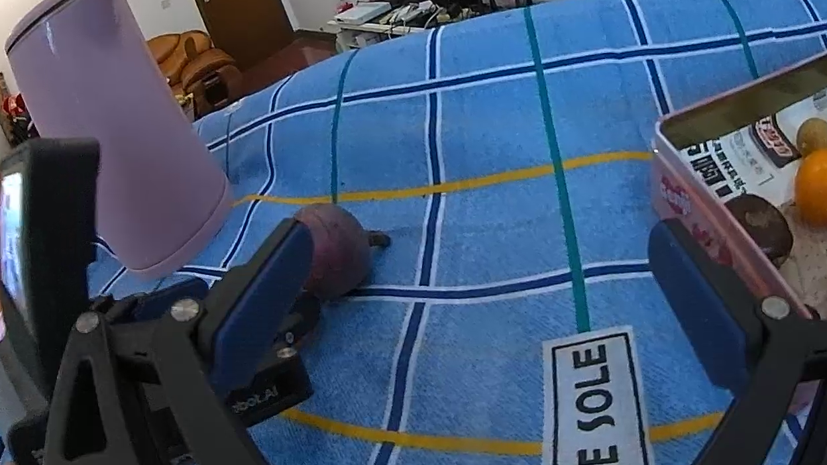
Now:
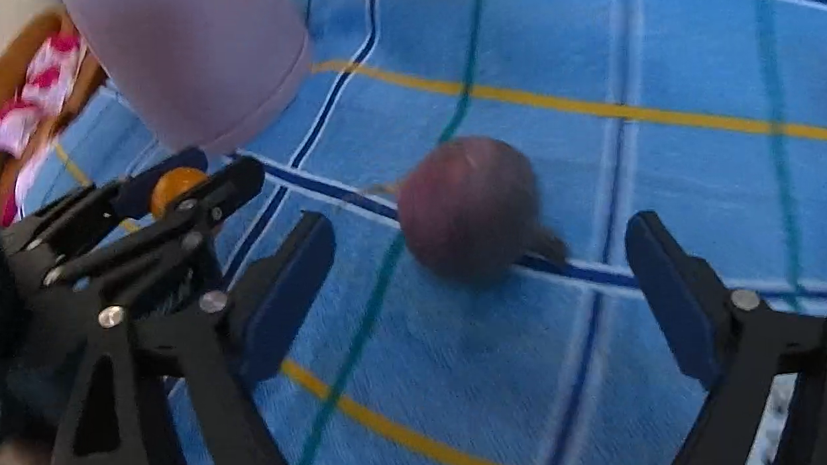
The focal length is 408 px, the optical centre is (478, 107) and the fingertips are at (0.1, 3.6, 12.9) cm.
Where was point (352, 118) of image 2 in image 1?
[261, 232]
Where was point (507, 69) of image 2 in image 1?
[358, 178]
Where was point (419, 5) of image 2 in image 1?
[298, 145]
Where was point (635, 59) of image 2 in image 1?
[442, 149]
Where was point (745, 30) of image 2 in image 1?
[525, 104]
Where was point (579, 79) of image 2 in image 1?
[405, 173]
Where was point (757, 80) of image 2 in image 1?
[538, 137]
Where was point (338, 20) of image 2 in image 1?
[247, 165]
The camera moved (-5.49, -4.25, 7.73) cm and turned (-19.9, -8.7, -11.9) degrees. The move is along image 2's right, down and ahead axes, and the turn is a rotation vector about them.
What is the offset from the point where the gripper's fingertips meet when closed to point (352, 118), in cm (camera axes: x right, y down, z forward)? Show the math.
Same point in image 1: (261, 232)
Lens distortion: too large to triangulate
Depth ≈ 21.2 cm
Right of the camera ≈ -6.8 cm
Down from the camera ≈ 0.6 cm
Offset = (right, down, depth) - fingertips = (-6.8, 0.6, 21.2) - (0.1, 3.6, 12.9) = (-6.9, -3.0, 8.3) cm
Between the fingers? no
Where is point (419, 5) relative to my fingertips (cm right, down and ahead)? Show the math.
Same point in image 1: (298, 145)
Lens distortion: too large to triangulate
Depth ≈ 23.5 cm
Right of the camera ≈ -3.5 cm
Down from the camera ≈ -6.1 cm
Offset = (right, down, depth) - fingertips = (-3.5, -6.1, 23.5) - (0.1, 3.6, 12.9) = (-3.6, -9.7, 10.6) cm
Between the fingers? no
